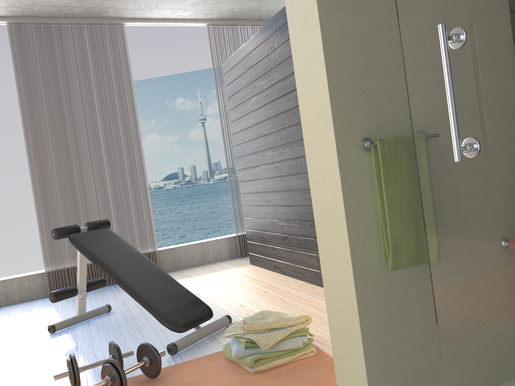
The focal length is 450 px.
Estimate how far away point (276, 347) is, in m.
2.240
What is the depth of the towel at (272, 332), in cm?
226.9
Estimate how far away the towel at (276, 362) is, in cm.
225.7
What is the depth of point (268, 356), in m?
2.215
